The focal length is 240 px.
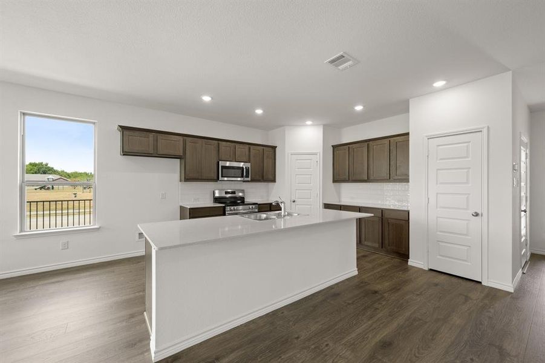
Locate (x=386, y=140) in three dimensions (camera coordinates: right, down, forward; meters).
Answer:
(2.25, -0.81, 4.66)

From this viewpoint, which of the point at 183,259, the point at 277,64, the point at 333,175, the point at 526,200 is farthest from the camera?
the point at 333,175

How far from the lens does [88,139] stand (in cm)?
400

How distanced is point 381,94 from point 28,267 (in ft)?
19.2

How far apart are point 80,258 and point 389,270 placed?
16.2 ft

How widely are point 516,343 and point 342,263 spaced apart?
1.72 m

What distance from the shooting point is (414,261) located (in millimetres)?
3805

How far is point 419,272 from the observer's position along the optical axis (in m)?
3.52

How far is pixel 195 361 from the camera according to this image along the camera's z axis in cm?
179

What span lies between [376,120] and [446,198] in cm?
243

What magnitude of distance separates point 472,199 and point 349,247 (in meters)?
1.75

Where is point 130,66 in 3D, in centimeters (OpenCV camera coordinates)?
(-169, -138, 281)

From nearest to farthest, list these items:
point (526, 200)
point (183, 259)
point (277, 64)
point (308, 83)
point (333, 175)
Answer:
1. point (183, 259)
2. point (277, 64)
3. point (308, 83)
4. point (526, 200)
5. point (333, 175)

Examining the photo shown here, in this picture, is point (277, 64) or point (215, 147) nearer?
point (277, 64)

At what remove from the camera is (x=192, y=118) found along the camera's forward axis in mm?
5051

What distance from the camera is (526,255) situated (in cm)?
393

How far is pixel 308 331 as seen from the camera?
7.13 ft

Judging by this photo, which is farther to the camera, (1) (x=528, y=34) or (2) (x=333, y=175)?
(2) (x=333, y=175)

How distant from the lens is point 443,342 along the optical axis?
6.63 feet

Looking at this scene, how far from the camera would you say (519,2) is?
5.97 feet

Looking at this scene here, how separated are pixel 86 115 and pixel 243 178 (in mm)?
2974

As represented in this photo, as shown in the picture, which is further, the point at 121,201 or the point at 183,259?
the point at 121,201

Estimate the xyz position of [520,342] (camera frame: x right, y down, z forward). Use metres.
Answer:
(2.12, 1.37, 2.02)
